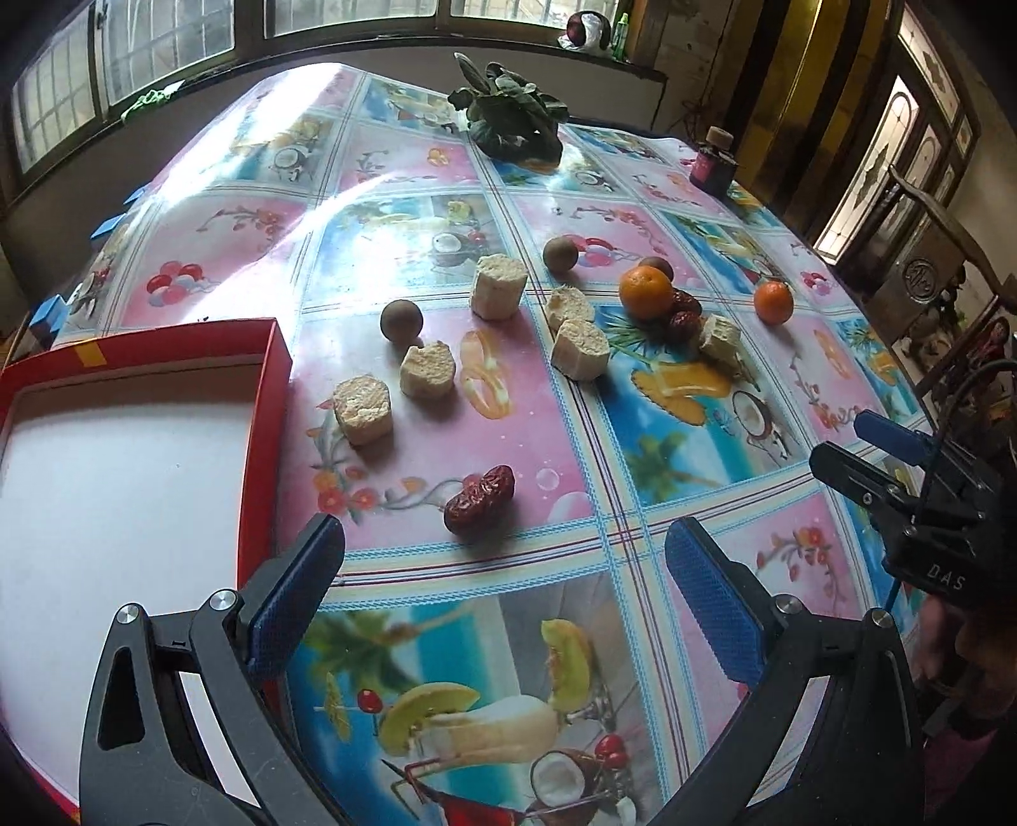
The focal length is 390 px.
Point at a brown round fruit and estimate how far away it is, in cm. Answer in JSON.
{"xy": [400, 316], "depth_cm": 17.7}
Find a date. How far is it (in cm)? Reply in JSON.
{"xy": [492, 492], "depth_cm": 13.8}
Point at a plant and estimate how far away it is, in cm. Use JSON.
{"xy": [513, 121], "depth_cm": 33.2}
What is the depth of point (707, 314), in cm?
24.3
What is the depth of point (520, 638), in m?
0.124
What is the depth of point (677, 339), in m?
0.213
